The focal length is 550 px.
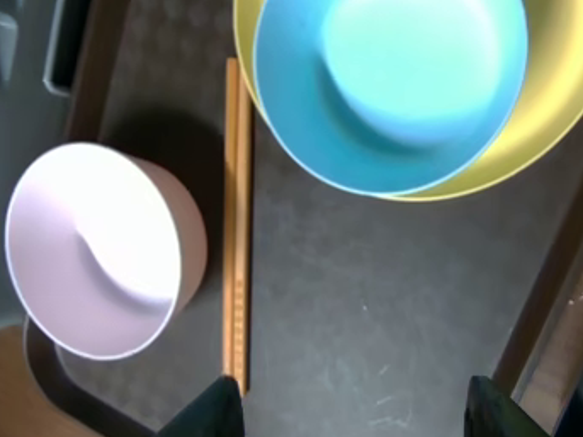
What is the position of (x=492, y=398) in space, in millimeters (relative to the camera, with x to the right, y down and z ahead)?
(30, 27, 81)

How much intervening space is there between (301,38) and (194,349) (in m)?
0.198

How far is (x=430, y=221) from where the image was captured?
0.282 meters

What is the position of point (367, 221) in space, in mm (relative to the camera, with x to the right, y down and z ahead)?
(42, 2, 296)

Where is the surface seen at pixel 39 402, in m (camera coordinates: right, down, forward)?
(-0.179, 0.132, 0.413)

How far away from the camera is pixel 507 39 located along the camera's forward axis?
239 mm

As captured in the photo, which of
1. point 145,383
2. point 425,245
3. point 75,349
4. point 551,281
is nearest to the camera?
point 551,281

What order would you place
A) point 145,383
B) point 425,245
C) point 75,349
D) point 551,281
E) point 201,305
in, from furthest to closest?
1. point 145,383
2. point 201,305
3. point 75,349
4. point 425,245
5. point 551,281

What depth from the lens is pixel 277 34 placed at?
0.262m

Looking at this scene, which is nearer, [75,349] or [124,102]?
[75,349]

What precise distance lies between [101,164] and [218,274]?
3.61 inches

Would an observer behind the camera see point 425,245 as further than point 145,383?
No

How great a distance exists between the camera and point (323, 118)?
0.927 feet

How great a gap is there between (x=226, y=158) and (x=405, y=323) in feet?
0.446

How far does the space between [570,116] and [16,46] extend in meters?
0.283

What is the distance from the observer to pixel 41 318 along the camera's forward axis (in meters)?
0.331

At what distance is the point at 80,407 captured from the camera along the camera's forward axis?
39.3 cm

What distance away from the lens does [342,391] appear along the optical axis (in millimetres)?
314

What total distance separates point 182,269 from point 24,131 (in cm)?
12.8

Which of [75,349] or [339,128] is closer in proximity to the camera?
[339,128]

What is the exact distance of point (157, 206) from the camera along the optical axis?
340 millimetres

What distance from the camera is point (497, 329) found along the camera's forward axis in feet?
0.900

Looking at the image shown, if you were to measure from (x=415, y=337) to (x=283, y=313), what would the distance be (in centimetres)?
7.8
